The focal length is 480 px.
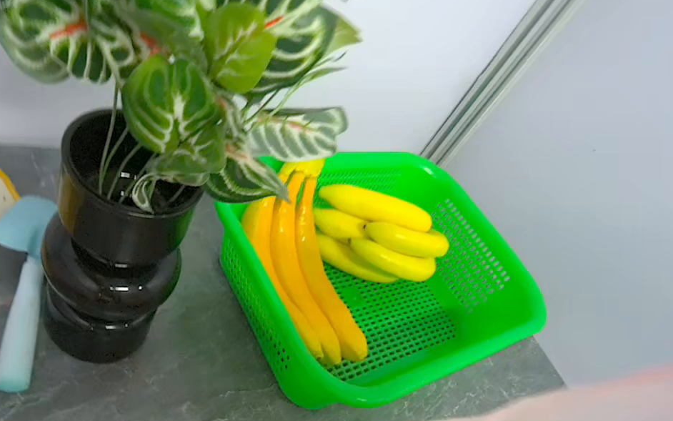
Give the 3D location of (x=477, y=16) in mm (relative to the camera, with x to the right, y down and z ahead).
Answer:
(185, -243, 747)

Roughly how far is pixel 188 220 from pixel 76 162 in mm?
76

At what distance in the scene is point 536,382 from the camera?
66.9 centimetres

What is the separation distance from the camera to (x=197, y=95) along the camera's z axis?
0.229 meters

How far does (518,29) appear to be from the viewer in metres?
0.814

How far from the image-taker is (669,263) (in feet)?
2.249

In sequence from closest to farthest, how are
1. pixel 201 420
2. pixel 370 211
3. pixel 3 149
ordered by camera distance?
pixel 201 420, pixel 3 149, pixel 370 211

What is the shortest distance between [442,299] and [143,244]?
0.470 meters

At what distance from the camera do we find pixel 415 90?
2.626 ft

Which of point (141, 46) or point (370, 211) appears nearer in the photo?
point (141, 46)

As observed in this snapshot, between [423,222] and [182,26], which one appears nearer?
[182,26]

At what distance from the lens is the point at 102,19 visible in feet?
0.742

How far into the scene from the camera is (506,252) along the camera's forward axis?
0.642m

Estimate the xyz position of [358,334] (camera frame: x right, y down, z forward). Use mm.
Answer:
(19, 115, 469)

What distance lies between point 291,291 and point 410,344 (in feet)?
0.604

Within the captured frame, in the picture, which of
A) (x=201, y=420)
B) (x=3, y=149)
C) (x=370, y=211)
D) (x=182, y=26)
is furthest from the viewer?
(x=370, y=211)

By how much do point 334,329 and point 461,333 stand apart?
242 mm

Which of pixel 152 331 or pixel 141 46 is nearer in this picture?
pixel 141 46

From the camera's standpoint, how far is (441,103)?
0.859 m

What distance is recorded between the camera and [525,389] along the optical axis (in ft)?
2.113

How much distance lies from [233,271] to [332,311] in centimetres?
10.7

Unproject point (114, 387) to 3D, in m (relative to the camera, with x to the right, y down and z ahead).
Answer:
(-0.185, 0.137, 0.363)
